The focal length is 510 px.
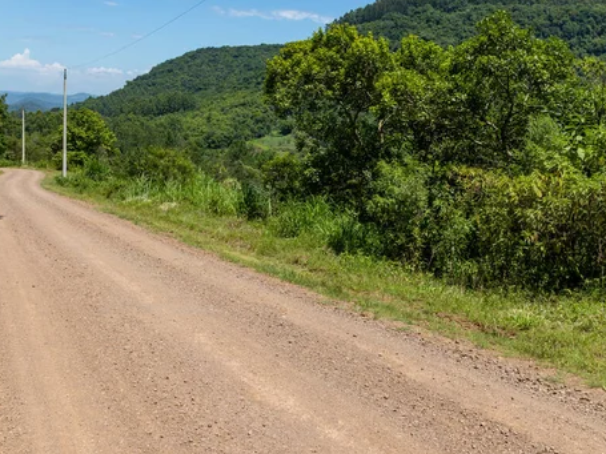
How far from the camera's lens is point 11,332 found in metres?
5.59

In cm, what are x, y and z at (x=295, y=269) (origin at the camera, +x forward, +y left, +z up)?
(907, 15, -75)

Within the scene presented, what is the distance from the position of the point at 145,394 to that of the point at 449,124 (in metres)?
9.75

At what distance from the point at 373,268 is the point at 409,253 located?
1160mm

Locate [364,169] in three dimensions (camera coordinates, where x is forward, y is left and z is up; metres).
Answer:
(14.48, -1.72, 1.62)

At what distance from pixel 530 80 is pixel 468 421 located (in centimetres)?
866

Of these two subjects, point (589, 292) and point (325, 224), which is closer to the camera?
point (589, 292)

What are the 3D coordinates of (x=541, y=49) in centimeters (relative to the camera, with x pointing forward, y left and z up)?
(1055, -484, 360)

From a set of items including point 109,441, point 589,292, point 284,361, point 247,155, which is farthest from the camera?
point 247,155

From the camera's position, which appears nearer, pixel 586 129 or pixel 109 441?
pixel 109 441

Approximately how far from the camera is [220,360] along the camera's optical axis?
492 centimetres

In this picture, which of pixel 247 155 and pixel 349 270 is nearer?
pixel 349 270

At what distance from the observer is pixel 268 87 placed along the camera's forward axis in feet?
51.2

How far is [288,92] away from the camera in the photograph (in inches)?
576

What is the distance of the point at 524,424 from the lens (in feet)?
12.8

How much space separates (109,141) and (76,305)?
225 feet

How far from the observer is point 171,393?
166 inches

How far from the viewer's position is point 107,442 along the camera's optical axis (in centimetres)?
351

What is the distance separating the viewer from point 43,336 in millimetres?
5489

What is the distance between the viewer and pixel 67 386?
4.33m

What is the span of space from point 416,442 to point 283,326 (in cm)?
260

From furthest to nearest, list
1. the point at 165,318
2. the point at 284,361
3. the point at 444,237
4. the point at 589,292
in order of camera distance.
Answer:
the point at 444,237
the point at 589,292
the point at 165,318
the point at 284,361

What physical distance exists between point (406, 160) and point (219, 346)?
7.11 metres
